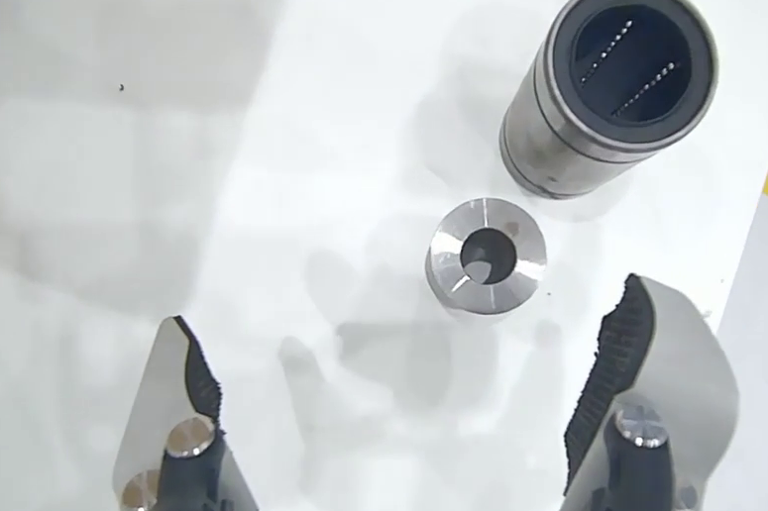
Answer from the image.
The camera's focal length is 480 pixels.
[request] how wide the small steel sleeve near <486, 266> is? Tell me briefly.
[reply] Maybe 3.9 centimeters.
[request] Compute the depth of the small steel sleeve near <486, 266> in camera coordinates. Tell me briefly.
[reply] About 15.6 centimeters.
